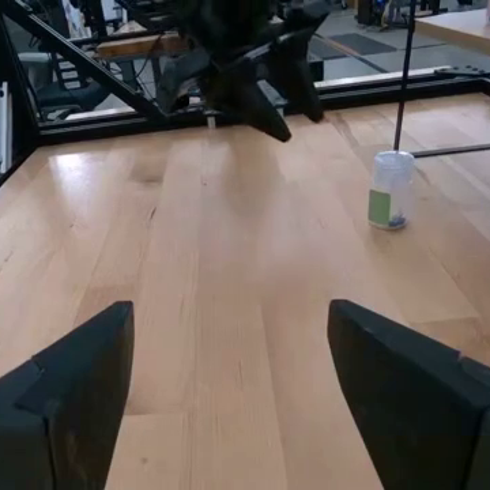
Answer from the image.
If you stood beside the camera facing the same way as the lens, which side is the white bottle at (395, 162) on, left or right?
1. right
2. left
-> 1
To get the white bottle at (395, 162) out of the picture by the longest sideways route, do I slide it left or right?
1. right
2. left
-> 2
